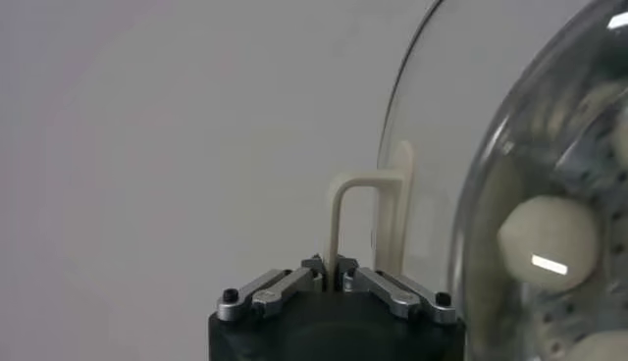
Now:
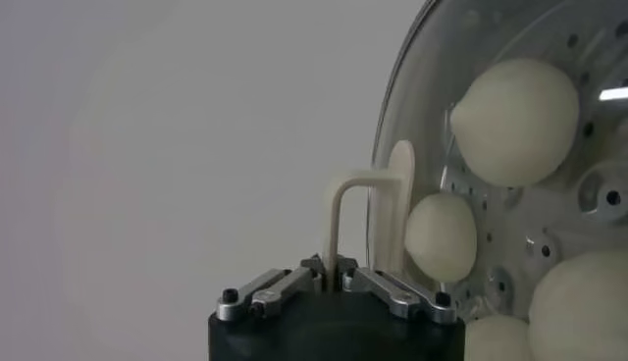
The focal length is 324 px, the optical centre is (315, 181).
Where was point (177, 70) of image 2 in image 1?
[263, 54]
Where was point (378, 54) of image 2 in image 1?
[460, 74]
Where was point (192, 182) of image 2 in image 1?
[254, 165]
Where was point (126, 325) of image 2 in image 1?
[158, 293]
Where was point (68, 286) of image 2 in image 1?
[112, 244]
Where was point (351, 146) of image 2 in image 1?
[416, 159]
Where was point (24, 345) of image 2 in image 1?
[60, 292]
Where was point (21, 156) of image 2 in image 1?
[100, 109]
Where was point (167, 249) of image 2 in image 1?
[214, 226]
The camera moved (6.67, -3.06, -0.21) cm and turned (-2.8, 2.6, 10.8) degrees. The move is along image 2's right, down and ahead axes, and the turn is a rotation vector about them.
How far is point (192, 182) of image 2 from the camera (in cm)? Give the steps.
In image 1: (254, 165)
Lens distortion: small
Without the rotation = (254, 165) rotated by (2.8, -2.6, -10.8) degrees = (235, 162)
Disparity in x = 235 - 192 = 43 px
Pixels from centre = 235 - 315 = -80 px
Depth = (focal length * move right - pixels from centre * move ahead) / disparity = (324 * 6.67 - (-80) * (-0.21)) / 43 = (2161.08 - 16.8) / 43 = 2144.28 / 43 = 49.9 cm
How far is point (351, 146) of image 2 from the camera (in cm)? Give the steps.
In image 1: (416, 159)
Lens distortion: small
Without the rotation = (416, 159) rotated by (2.8, -2.6, -10.8) degrees = (393, 126)
Disparity in x = 393 - 351 = 42 px
Pixels from centre = 393 - 315 = 78 px
Depth = (focal length * move right - pixels from centre * move ahead) / disparity = (324 * 6.67 - 78 * (-0.21)) / 42 = (2161.08 - (-16.38)) / 42 = 2177.46 / 42 = 51.8 cm
